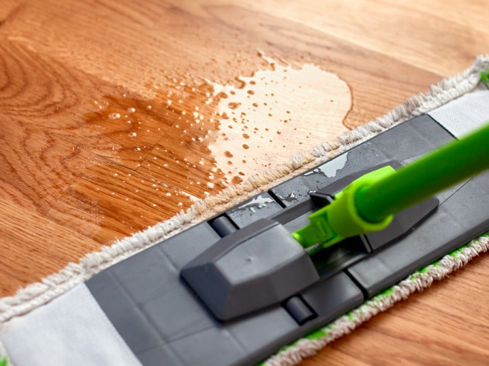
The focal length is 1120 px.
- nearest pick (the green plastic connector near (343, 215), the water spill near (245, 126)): green plastic connector
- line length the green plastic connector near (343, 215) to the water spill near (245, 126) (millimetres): 152
